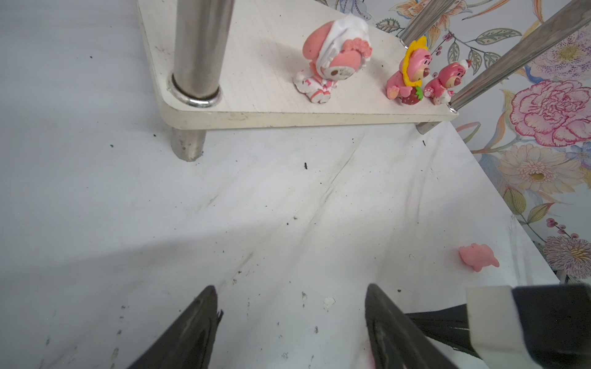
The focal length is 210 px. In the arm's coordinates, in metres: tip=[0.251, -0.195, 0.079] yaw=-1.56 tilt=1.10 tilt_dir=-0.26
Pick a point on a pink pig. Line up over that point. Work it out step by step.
Pink pig: at (477, 255)
Spot straight below the gripper: (244, 306)
Gap right in the picture ~ 0.319 m
Gap up in the picture ~ 0.060 m
Picture right, in the arm's axes = (cos(yaw), sin(yaw)) = (cos(-1.56), sin(-1.56)) = (0.011, -1.000)
Picture up, in the arm's axes = (-sin(yaw), cos(yaw)) = (1.000, 0.011)
Move = gap right * picture right + gap up * picture up = 0.319 * (0.011, -1.000) + 0.060 * (1.000, 0.011) = (0.064, -0.318) m
Goal = tip + move = (0.251, -0.195) + (0.064, -0.318) = (0.315, -0.513) m
Length of the move = sqrt(0.064**2 + (-0.318)**2) = 0.324 m
Lined up already (within 0.02 m)? 0.324 >= 0.02, so no
